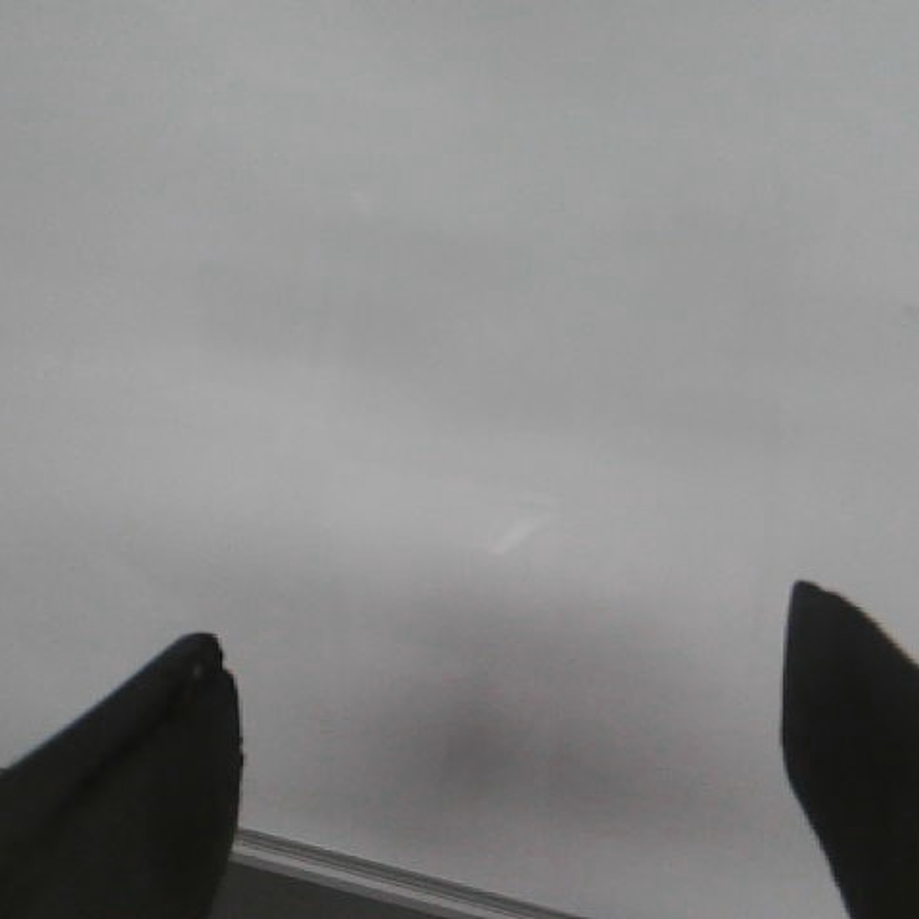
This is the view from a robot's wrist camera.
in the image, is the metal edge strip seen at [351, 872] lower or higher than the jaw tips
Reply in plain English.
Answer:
In the image, the metal edge strip seen at [351, 872] appears lower than the jaw tips.
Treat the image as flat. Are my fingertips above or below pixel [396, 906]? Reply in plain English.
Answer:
The fingertips appear above pixel [396, 906] in the image.
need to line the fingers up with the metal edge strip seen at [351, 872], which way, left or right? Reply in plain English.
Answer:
From the hand's current position, the metal edge strip seen at [351, 872] is to the left.
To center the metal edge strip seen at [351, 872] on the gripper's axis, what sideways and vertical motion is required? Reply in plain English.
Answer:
To center the metal edge strip seen at [351, 872] on the tool axis, the gripper moves 2 in to the left and 8 in down.
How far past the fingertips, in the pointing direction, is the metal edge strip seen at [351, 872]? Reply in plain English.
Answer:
Counting only the direction the gripper points, the metal edge strip seen at [351, 872] is ahead of the jaw tips by 7 in.
